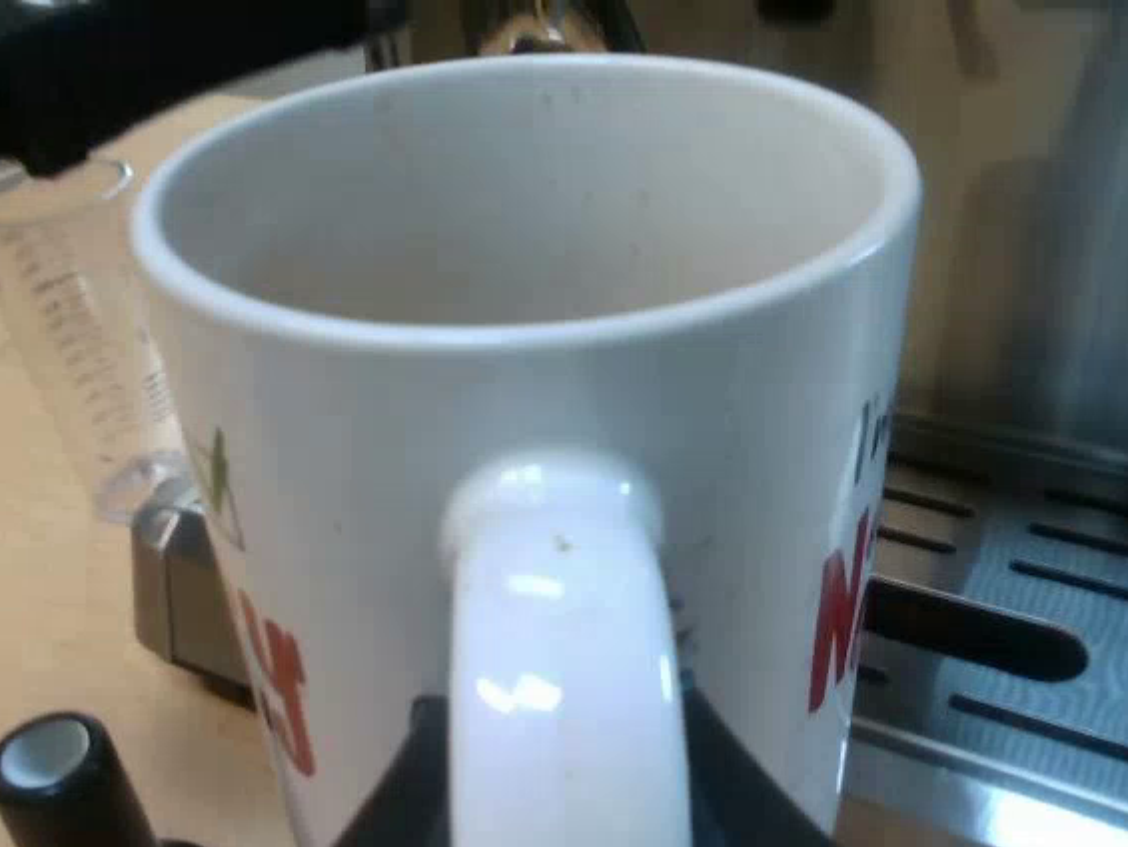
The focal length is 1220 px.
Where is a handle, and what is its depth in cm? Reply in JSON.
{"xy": [569, 828], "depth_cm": 8.2}
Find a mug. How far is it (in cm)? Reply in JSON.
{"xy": [446, 304], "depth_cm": 18.1}
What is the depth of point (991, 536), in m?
0.295
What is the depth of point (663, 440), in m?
0.115
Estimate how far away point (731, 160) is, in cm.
16.5
